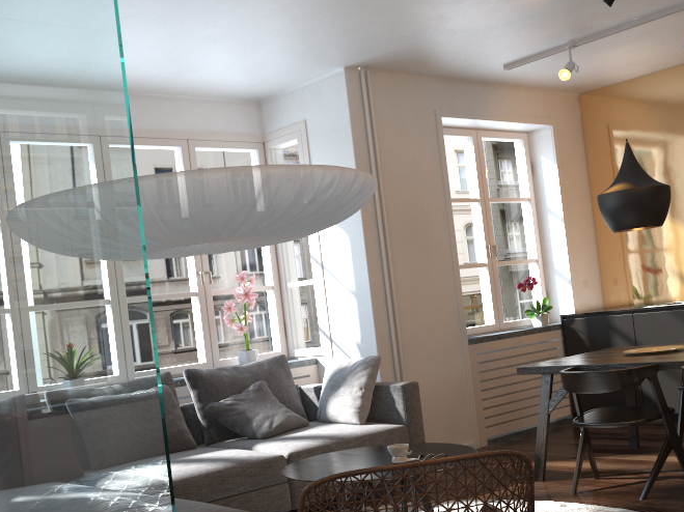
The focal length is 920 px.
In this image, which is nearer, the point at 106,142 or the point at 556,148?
the point at 106,142

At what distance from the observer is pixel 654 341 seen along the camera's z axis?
710 centimetres

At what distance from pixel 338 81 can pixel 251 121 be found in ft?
2.93

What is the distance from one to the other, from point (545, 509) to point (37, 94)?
137 inches

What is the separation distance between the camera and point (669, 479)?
5.11 meters

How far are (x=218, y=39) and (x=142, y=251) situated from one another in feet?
12.5

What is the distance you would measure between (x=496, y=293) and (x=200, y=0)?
12.6ft

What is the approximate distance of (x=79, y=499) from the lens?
6.79ft

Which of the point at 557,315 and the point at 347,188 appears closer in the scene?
the point at 347,188

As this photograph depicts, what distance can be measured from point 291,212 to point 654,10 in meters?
3.74

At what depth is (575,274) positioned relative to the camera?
7957mm

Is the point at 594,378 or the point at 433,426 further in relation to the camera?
the point at 433,426

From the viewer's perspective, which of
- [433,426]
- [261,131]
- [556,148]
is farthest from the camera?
[556,148]

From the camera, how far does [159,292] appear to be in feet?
177

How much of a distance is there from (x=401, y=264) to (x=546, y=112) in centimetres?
232

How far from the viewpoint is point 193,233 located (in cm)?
324

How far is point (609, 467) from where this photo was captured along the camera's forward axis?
18.3 feet

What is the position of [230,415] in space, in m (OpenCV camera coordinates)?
(-0.67, 0.96, 5.45)

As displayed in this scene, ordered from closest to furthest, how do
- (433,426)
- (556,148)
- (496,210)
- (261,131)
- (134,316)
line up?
(134,316) → (433,426) → (261,131) → (556,148) → (496,210)

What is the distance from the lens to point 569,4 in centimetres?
563

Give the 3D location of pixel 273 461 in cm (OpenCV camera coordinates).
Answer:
(-36, 109, 481)

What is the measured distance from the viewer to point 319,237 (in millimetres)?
6618

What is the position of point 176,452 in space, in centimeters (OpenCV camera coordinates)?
(-94, 112, 514)
